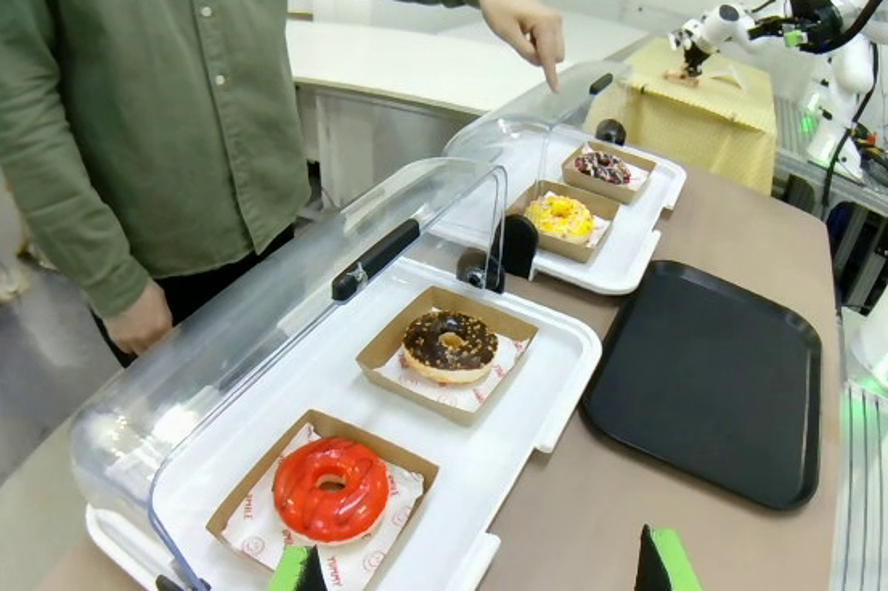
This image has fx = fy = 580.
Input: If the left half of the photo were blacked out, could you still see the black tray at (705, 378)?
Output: yes
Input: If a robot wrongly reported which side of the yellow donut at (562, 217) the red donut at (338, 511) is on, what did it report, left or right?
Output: right
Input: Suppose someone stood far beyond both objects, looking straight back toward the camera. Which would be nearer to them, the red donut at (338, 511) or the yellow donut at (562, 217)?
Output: the yellow donut
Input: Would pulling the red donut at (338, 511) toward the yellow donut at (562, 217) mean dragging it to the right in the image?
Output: yes
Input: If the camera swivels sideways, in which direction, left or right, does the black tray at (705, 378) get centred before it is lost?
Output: right
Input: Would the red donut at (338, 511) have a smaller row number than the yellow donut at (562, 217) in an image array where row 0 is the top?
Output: no
